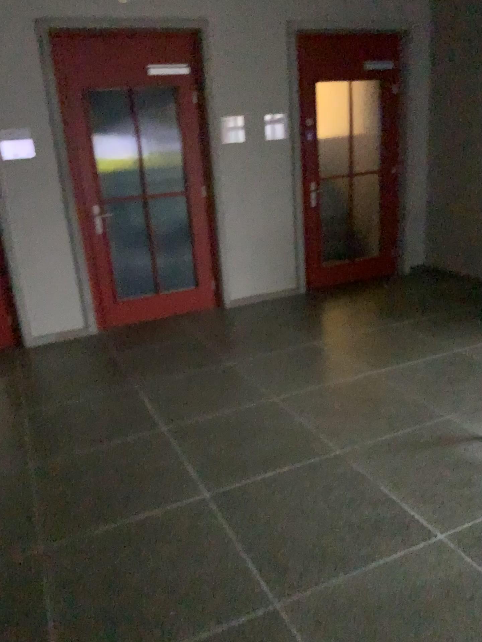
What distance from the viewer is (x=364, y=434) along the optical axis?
9.05 feet

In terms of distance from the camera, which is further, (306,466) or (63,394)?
(63,394)

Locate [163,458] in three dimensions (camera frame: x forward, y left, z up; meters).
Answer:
(2.66, 0.38, -0.72)

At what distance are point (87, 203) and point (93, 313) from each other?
94 centimetres

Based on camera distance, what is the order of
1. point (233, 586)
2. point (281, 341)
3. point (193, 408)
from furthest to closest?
point (281, 341), point (193, 408), point (233, 586)

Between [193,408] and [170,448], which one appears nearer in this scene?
[170,448]

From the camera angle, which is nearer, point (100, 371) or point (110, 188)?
point (100, 371)

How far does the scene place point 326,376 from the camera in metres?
3.48

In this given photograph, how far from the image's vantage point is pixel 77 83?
425cm

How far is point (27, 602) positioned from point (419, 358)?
2725 millimetres

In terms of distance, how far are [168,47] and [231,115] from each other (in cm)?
75

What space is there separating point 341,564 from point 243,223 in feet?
11.7

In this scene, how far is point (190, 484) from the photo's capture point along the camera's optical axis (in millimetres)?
2441

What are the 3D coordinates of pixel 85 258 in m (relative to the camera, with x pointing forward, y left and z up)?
(4.57, 1.31, 0.47)

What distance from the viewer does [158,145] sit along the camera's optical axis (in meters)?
4.70

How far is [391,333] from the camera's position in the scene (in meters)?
4.14

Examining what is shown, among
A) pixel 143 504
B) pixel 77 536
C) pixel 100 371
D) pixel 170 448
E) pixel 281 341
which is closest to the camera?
pixel 77 536

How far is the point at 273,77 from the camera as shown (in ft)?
16.0

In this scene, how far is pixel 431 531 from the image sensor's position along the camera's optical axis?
2.03 meters

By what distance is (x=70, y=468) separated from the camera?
2.63 metres

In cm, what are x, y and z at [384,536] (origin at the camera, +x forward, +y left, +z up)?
(202, -54, -84)

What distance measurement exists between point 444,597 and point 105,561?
3.91 feet

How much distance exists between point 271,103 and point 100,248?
2037 millimetres
